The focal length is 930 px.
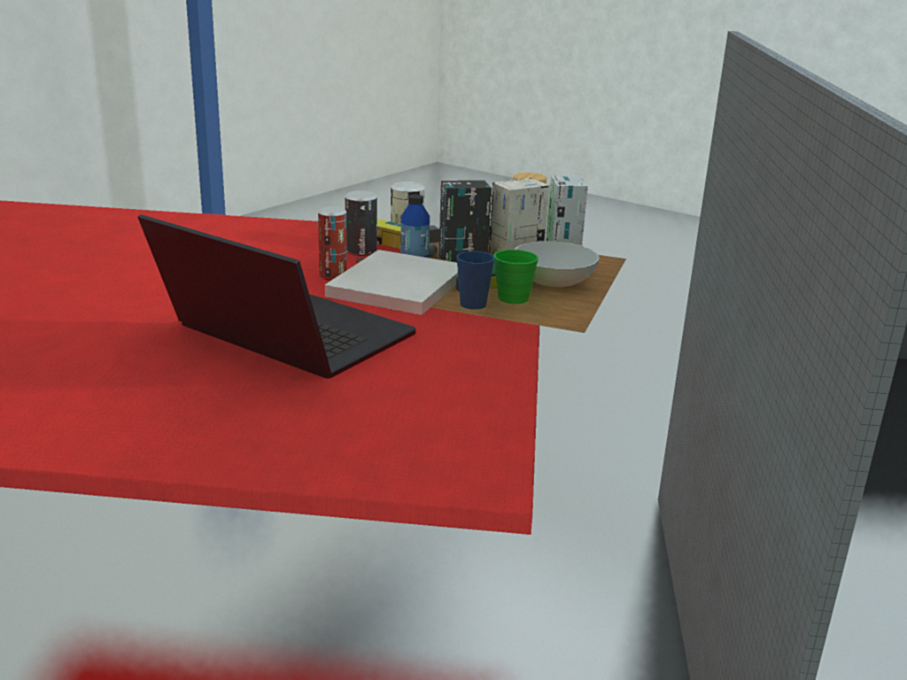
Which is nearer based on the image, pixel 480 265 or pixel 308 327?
pixel 308 327

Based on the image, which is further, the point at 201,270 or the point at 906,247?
the point at 201,270

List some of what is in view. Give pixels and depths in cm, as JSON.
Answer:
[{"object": "box", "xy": [395, 282], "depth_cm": 171.9}]

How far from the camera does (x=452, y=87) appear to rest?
5.39 meters

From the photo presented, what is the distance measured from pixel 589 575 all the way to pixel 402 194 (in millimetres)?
934

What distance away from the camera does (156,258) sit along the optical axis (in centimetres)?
147.7

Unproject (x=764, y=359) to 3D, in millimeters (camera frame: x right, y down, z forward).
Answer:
(472, 29, 1413)

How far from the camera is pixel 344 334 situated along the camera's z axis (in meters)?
1.52

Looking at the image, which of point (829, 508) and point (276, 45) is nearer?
point (829, 508)

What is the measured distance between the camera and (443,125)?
551.3 cm

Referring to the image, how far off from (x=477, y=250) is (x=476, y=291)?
253mm

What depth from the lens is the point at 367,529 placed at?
219.4 cm

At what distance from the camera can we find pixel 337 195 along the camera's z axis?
4.86 m

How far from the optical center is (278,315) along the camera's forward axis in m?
1.37

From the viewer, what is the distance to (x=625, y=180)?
193.79 inches

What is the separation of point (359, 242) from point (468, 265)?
35.6cm

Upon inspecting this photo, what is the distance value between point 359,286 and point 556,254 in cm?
43.1

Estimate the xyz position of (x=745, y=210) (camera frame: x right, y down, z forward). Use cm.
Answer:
(50.7, -22.5, 161.8)
